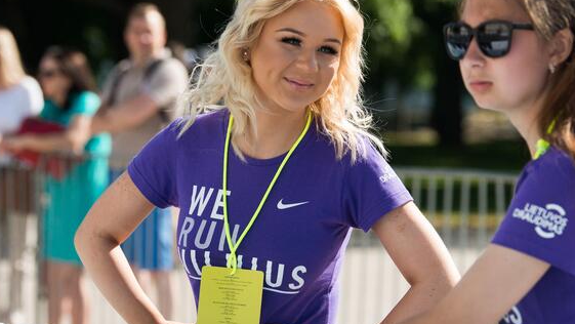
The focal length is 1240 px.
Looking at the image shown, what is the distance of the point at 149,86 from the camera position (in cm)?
758

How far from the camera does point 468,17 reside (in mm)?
2549

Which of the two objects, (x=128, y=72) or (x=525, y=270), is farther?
(x=128, y=72)

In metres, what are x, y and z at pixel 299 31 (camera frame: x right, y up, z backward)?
(0.03, 0.32, -3.05)

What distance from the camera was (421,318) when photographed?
231 cm

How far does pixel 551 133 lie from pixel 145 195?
1.29 meters

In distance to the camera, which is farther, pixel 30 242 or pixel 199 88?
pixel 30 242

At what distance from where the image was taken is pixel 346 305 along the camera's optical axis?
357 inches

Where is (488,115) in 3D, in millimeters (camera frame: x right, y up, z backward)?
(10421, 2422, -63830)

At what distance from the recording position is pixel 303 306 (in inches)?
121

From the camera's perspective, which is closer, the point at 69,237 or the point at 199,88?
the point at 199,88

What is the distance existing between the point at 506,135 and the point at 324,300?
44.0 metres

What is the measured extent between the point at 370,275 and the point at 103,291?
7252mm

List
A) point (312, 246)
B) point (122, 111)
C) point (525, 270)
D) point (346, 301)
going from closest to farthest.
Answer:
point (525, 270), point (312, 246), point (122, 111), point (346, 301)

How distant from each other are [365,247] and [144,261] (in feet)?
11.4

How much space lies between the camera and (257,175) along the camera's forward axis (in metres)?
3.05

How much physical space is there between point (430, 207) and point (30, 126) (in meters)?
2.66

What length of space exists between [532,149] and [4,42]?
22.1ft

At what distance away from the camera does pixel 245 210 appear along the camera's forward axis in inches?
119

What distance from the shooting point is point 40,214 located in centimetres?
799

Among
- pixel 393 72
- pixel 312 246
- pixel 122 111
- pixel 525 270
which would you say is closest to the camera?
pixel 525 270

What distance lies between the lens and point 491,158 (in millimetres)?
30718

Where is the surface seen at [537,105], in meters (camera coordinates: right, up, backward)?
(0.50, 0.11, -2.47)
